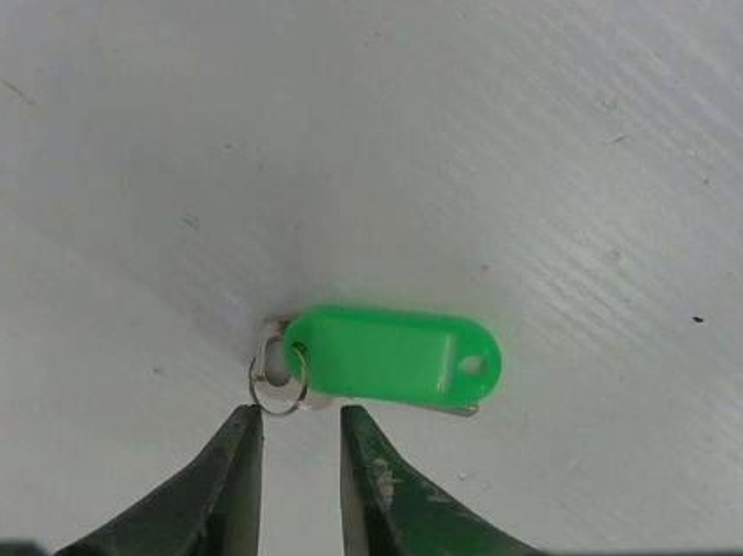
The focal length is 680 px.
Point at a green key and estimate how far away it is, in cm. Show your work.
Location: (435, 361)
Edges: (283, 340), (499, 369)
Size in pixels = √((499 - 283)² + (369 - 340)²) = 218 px
True size ≈ 4.8 cm
Distance = focal length · true size / size in pixels = 680 · 4.8 / 218 = 15.0 cm
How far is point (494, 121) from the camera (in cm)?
12.4
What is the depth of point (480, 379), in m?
0.150
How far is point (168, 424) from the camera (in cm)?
18.2
